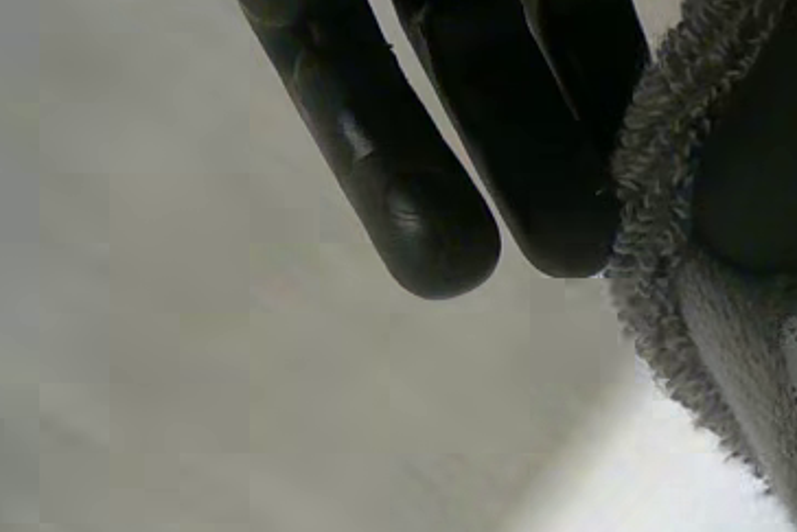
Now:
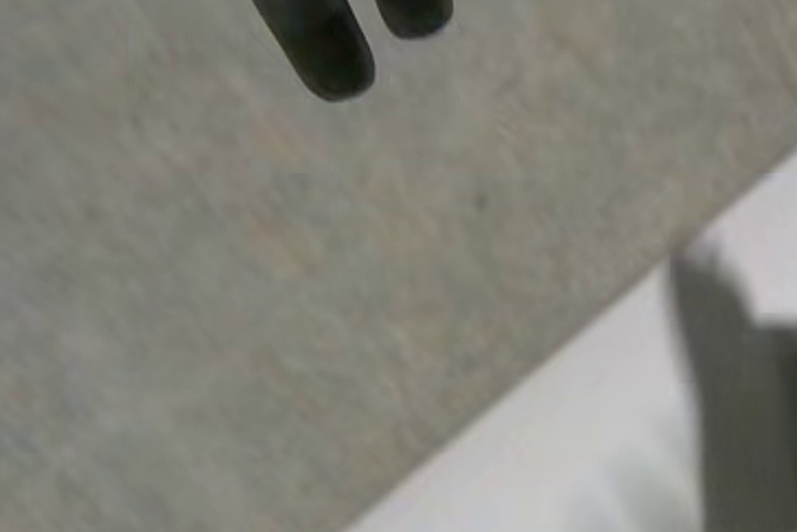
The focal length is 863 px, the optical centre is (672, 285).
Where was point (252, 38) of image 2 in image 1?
[317, 197]
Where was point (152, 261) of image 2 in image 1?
[281, 393]
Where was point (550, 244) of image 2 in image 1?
[588, 299]
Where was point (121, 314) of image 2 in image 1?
[267, 439]
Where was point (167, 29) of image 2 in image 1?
[249, 208]
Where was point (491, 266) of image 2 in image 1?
[545, 328]
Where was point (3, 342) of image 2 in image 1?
[184, 484]
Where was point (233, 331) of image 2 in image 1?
[355, 431]
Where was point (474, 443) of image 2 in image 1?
[566, 473]
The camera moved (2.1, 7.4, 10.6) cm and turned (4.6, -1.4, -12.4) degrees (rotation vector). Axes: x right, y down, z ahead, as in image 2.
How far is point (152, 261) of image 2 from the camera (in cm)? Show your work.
In image 1: (281, 393)
Lens distortion: small
With the camera's turn undone = (281, 393) rotated by (-4.6, 1.4, 12.4) degrees = (281, 377)
Parallax in x = 281 - 152 = 129 px
Pixels from centre = 281 - 672 = -391 px
Depth = (focal length × move right - pixels from centre × move ahead) / parallax = (863 × 2.1 - (-391) × 10.6) / 129 = (1812.3 - (-4144.6)) / 129 = 5956.9 / 129 = 46.2 cm
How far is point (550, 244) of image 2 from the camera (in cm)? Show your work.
In image 1: (588, 299)
Lens distortion: small
With the camera's turn undone = (588, 299) rotated by (-4.6, 1.4, 12.4) degrees = (600, 352)
Parallax in y = 352 - 244 = 108 px
Pixels from centre = 352 - 285 = 67 px
Depth = (focal length × move down - pixels from centre × move ahead) / parallax = (863 × 7.4 - 67 × 10.6) / 108 = (6386.2 - 710.2) / 108 = 5676 / 108 = 52.6 cm
